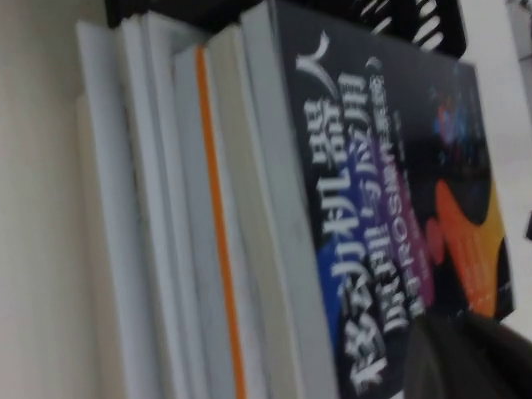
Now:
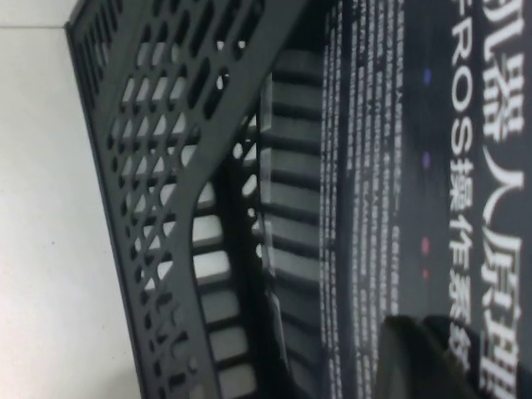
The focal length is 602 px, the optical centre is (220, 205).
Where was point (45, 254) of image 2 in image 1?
out of view
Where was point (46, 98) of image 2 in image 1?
out of view
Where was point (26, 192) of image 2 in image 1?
out of view
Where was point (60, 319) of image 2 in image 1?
out of view
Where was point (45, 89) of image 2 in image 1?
out of view
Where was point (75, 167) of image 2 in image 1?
out of view
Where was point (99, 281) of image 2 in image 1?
out of view
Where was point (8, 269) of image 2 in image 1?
out of view
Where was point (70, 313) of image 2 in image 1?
out of view
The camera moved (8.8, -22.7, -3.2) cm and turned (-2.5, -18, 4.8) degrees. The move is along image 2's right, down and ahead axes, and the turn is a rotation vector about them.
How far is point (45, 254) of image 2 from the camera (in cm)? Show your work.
In image 1: out of view, so can't triangulate
Estimated depth ≈ 37.0 cm
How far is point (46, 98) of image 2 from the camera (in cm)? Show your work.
In image 1: out of view, so can't triangulate
Estimated depth ≈ 39.3 cm
